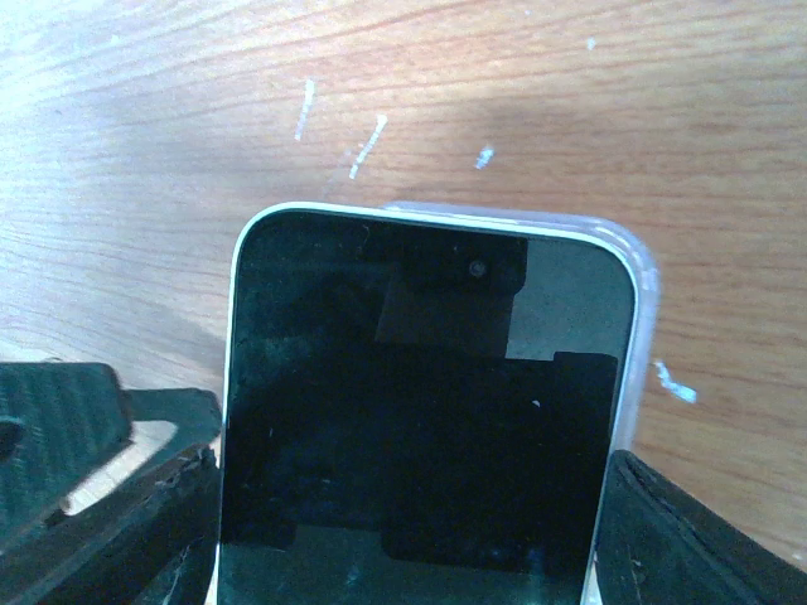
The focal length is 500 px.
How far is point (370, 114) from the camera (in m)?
0.145
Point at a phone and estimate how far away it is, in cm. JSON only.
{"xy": [435, 364], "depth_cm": 8.6}
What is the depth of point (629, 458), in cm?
8.8
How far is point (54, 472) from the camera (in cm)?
8.3
